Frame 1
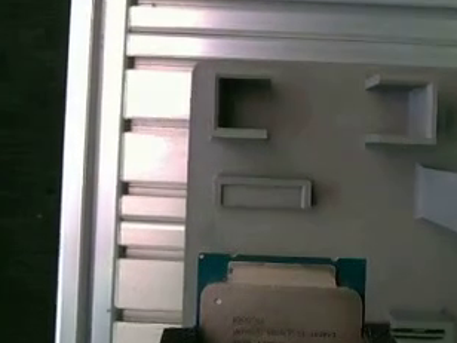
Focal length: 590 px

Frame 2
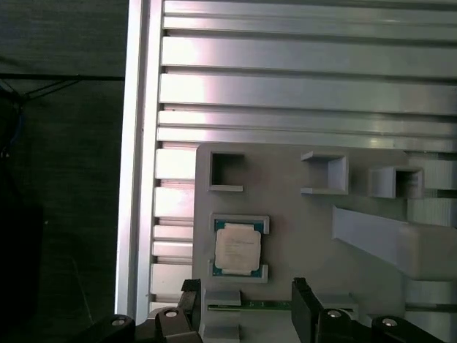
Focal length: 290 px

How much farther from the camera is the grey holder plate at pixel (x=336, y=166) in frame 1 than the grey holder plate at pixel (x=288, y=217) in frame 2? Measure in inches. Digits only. 2.8
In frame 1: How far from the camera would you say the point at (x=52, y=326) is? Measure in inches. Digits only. 49.3
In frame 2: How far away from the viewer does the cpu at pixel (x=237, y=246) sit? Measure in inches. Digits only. 10.9
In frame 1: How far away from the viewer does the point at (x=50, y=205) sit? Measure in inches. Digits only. 48.7
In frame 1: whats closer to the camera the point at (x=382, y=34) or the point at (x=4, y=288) point at (x=382, y=34)
